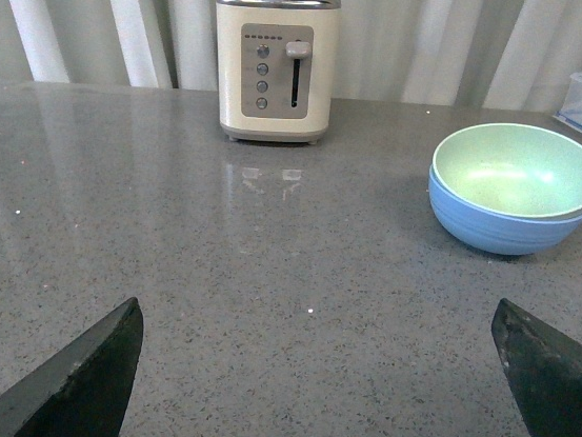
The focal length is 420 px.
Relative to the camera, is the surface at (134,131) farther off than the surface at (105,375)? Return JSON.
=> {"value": true}
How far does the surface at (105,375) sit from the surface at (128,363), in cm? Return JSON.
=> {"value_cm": 1.0}
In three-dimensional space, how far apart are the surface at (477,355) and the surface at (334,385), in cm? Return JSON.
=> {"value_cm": 10.4}
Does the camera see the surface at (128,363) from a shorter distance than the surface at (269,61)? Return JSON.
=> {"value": true}
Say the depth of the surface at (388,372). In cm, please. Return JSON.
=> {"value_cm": 26.7}
